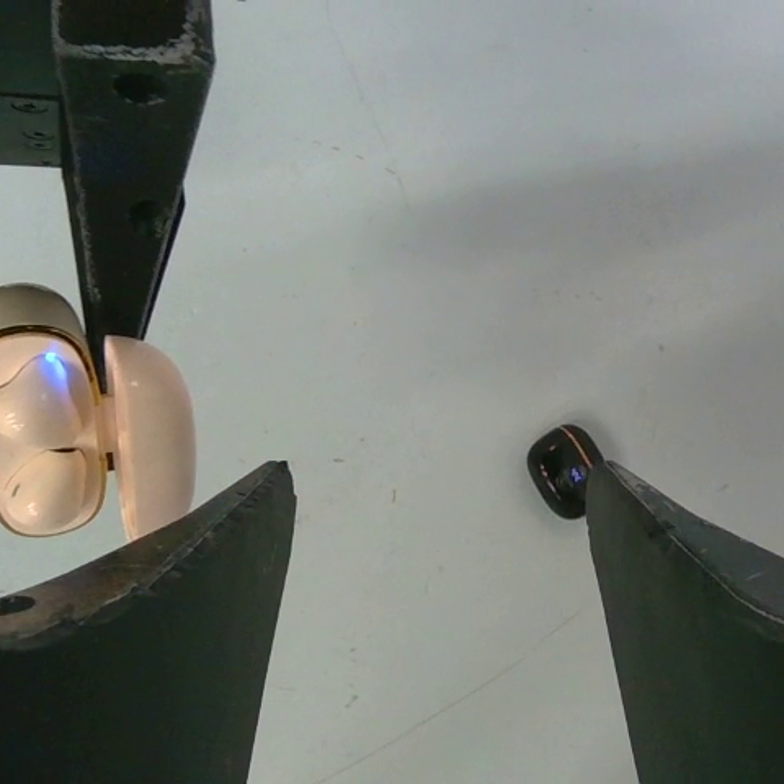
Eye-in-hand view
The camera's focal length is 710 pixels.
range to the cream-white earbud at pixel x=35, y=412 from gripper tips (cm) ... 7.9
